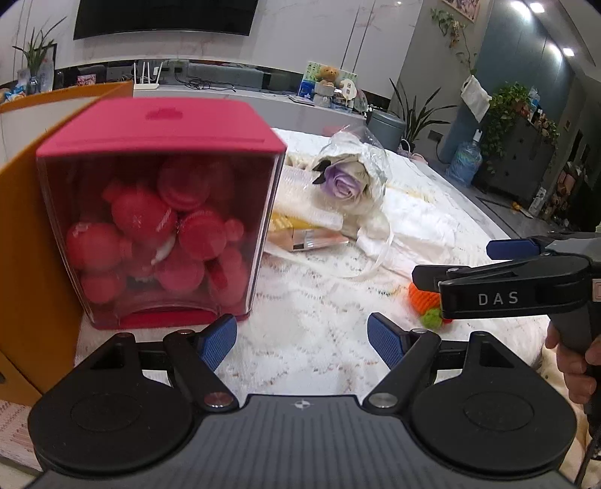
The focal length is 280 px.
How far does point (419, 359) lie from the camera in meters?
0.076

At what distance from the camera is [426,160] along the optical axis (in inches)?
91.06

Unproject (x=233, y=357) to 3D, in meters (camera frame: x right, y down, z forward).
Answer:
(-0.040, 0.063, 0.154)

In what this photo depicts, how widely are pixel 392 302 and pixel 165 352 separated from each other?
18.8 centimetres

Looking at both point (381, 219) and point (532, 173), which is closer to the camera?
point (381, 219)

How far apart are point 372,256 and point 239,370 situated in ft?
0.551

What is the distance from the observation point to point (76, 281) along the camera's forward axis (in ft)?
0.380

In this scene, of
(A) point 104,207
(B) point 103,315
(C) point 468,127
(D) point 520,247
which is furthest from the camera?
(C) point 468,127

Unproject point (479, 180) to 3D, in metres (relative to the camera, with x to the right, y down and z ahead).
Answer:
(1.849, -0.725, 2.424)

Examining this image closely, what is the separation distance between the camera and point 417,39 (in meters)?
1.573

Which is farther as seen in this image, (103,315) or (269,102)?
(269,102)

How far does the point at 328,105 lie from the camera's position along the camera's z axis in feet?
5.522

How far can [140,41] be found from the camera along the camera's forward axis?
1.178 m

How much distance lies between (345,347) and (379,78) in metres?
2.152

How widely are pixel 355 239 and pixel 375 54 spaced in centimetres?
200.4

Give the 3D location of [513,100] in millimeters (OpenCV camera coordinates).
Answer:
(2037, -1441, 1827)

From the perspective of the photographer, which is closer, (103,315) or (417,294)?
(103,315)

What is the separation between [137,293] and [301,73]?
1.937 meters

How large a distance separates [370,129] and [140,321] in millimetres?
1764

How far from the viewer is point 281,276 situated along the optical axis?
219 millimetres

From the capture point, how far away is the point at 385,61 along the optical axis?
1.673 m

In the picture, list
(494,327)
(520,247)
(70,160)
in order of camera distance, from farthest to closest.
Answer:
(494,327)
(520,247)
(70,160)

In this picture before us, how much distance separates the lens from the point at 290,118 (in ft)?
5.198
